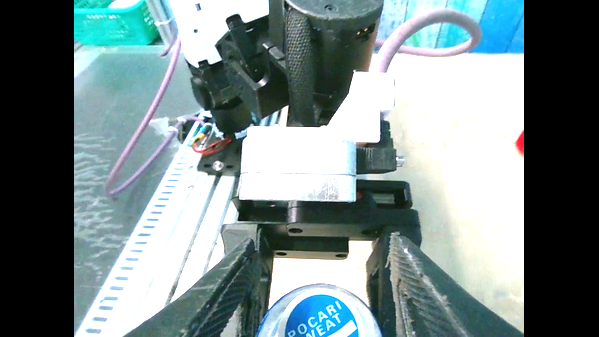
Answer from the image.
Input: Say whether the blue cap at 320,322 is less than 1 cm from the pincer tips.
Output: no
